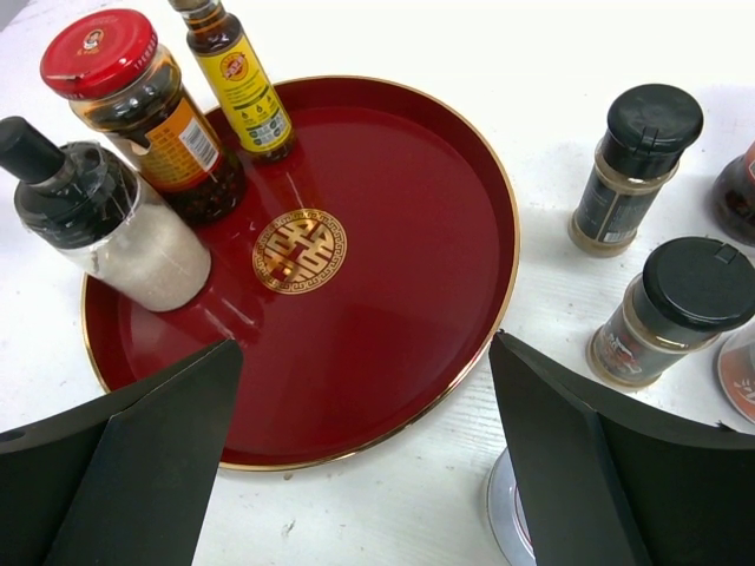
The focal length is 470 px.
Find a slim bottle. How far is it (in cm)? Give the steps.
Position in the image: (255, 112)
Edges: (211, 86), (258, 62)
Apparent span = √((258 - 211)² + (86 - 62)²) = 53 px
Real span ≈ 3.6 cm
Depth = focal length · real span / apparent span = 470 · 3.6 / 53 = 31.9 cm
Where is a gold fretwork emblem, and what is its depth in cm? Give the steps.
Position in the image: (300, 250)
Edges: (266, 285), (334, 217)
Apparent span = √((334 - 266)² + (285 - 217)²) = 96 px
Real span ≈ 7.0 cm
Depth = focal length · real span / apparent span = 470 · 7.0 / 96 = 34.3 cm
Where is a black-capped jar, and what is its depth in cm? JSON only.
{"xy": [654, 118], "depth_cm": 21.3}
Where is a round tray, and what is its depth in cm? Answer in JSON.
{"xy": [386, 212], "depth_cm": 33.5}
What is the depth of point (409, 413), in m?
0.253
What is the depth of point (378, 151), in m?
0.362
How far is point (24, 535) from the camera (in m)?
0.061
